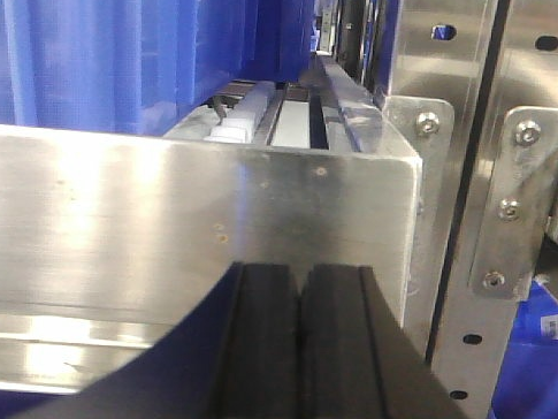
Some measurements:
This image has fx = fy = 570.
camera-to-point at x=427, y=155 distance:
32 cm.
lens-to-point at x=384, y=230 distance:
19 cm.
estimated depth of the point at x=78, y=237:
19 cm.
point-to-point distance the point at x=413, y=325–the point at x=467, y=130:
14 cm.
